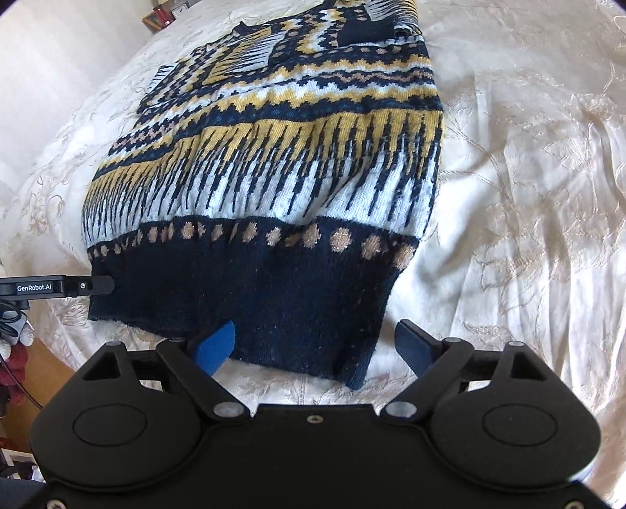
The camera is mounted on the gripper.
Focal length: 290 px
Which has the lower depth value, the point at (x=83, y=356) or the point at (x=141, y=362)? the point at (x=141, y=362)
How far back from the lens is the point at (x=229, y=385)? 16.3 cm
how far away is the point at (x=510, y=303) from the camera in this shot 11.9 cm
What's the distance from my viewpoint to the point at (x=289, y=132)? 19.6 cm
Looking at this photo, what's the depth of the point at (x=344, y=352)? 14.5 cm
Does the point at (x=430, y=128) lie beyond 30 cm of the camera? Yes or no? no
